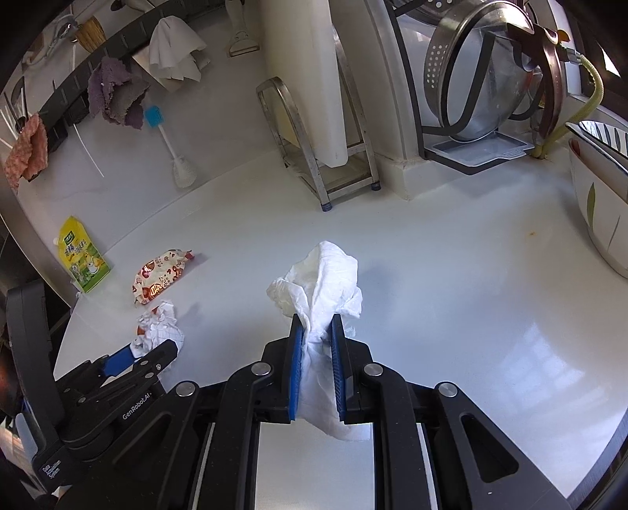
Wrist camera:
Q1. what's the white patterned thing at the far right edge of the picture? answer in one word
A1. bowl

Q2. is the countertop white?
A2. yes, it's white

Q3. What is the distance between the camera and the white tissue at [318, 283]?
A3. 0.118 m.

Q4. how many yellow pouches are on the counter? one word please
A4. one

